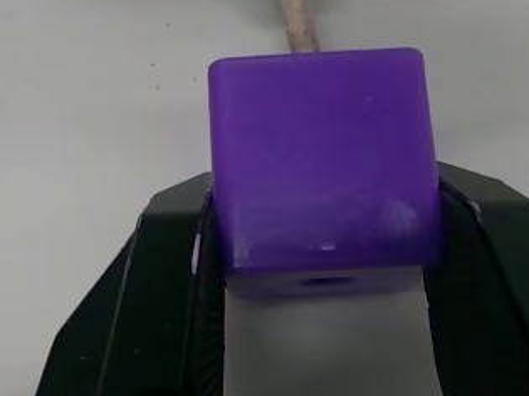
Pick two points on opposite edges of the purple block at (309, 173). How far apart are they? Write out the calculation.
Actual size ≈ 2.8 cm
Edge pixels: (214, 179), (435, 166)
Size in pixels = √((435 - 214)² + (179 - 166)²) = 221 px
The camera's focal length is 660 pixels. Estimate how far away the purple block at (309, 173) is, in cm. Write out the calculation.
Depth = focal length · actual size / size in pixels = 660 · 2.8 / 221 = 8.4 cm
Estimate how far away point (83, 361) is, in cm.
6.2
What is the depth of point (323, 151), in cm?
8.2
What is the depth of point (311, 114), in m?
0.08
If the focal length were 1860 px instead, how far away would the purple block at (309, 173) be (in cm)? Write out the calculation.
Depth = focal length · actual size / size in pixels = 1860 · 2.8 / 221 = 23.6 cm
